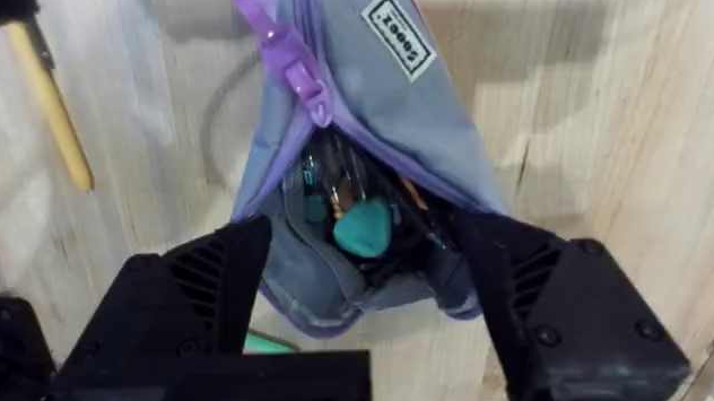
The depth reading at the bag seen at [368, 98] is 0.20 m.
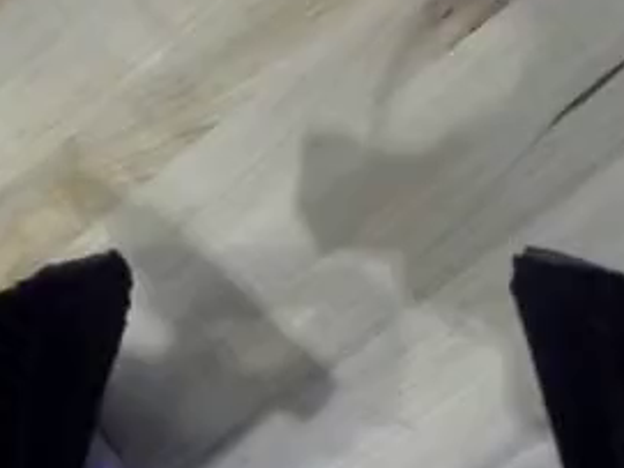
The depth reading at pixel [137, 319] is 0.45 m.
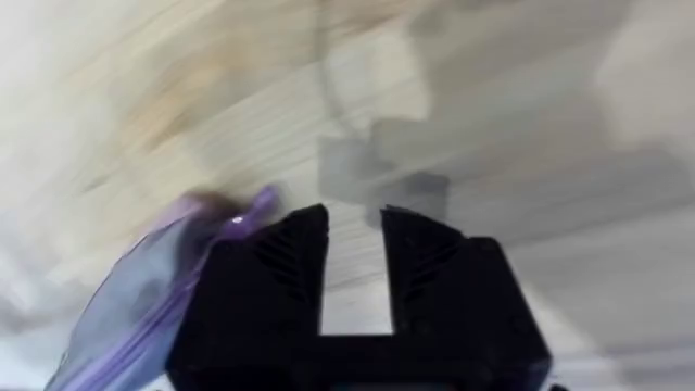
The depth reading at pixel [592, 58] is 0.17 m.
